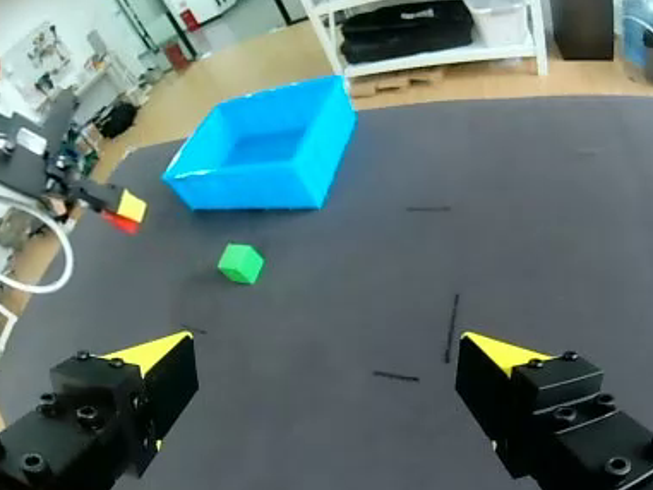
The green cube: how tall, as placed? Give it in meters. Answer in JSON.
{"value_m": 0.027}
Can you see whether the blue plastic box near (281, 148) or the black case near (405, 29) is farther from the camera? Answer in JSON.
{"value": "black case"}
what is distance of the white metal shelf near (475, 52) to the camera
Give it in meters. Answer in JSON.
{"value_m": 1.569}
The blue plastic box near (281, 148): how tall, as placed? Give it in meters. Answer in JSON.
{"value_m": 0.073}
